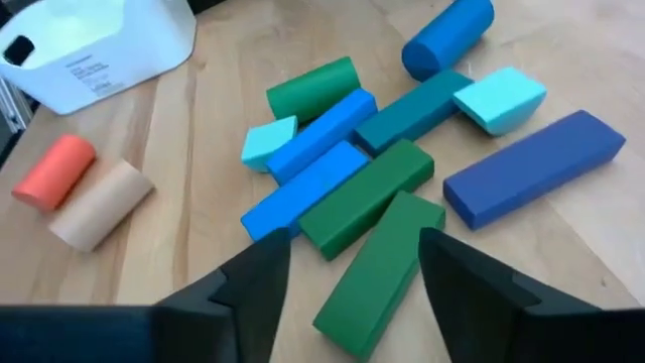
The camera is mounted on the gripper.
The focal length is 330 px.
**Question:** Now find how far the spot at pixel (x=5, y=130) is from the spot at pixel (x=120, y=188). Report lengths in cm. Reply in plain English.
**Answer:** The real-world distance between the spot at pixel (x=120, y=188) and the spot at pixel (x=5, y=130) is approximately 29.8 cm.

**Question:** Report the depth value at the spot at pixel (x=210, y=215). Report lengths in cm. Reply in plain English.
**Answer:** The camera is separated from the spot at pixel (x=210, y=215) by 20.8 cm.

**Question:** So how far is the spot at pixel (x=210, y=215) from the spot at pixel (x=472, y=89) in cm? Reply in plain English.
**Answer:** A string stretched from the spot at pixel (x=210, y=215) to the spot at pixel (x=472, y=89) would measure 17.3 cm.

